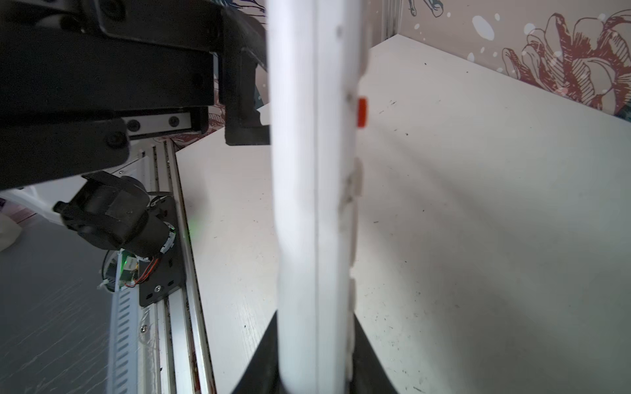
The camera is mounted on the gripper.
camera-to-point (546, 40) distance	41.8cm
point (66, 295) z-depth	38.3cm
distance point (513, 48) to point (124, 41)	66.3cm
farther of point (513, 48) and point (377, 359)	Point (513, 48)
